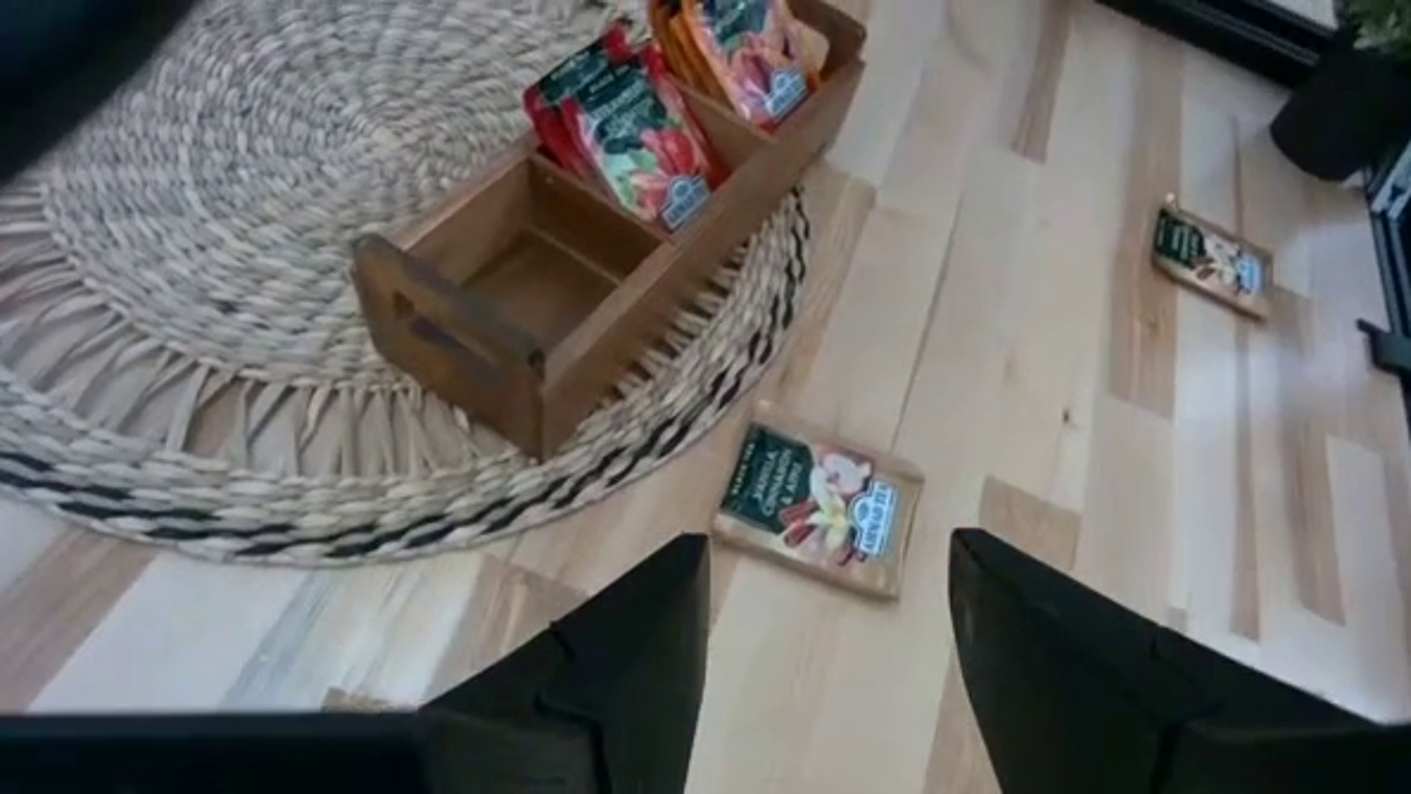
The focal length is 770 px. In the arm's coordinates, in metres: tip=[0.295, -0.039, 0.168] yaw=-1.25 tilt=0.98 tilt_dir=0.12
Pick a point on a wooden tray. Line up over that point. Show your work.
Wooden tray: at (526, 293)
Where the gripper would land: (649, 786)
Gap right in the picture ≈ -0.069 m
Gap up in the picture ≈ 0.174 m
Picture right, in the arm's axes = (cos(yaw), sin(yaw)) = (cos(-1.25), sin(-1.25)) = (0.315, -0.949)
Picture up, in the arm's axes = (-sin(yaw), cos(yaw)) = (0.949, 0.315)
Move = gap right · picture right + gap up · picture up = -0.069 · (0.315, -0.949) + 0.174 · (0.949, 0.315) = (0.143, 0.120) m
Goal = tip + move = (0.295, -0.039) + (0.143, 0.120) = (0.438, 0.081) m
Length of the move = √(0.143² + 0.120²) = 0.187 m
Lined up already (within 0.02 m)? 0.187 ≥ 0.02, so no
